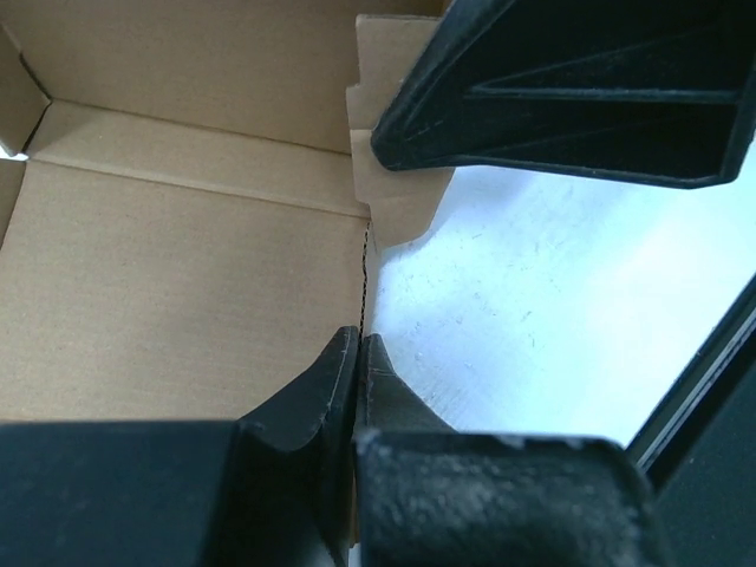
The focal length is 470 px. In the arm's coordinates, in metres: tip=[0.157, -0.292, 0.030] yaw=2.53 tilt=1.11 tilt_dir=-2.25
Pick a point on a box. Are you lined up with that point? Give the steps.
Box: at (184, 223)
Where the gripper would land, going straight down: (356, 346)
Offset right in the picture ≈ -0.062 m
Offset up in the picture ≈ 0.041 m
Picture right, in the arm's axes = (cos(yaw), sin(yaw)) = (cos(2.53), sin(2.53)) = (-0.819, 0.574)
Picture up, in the arm's axes = (-sin(yaw), cos(yaw)) = (-0.574, -0.819)
Move = offset right × picture right + offset up × picture up = -0.062 × (-0.819, 0.574) + 0.041 × (-0.574, -0.819) = (0.027, -0.069) m
New position = tip + move = (0.157, -0.292) + (0.027, -0.069) = (0.184, -0.361) m
Distance to move = √(0.027² + (-0.069)²) = 0.074 m
Lined up (within 0.02 m)? 0.074 ≥ 0.02, so no
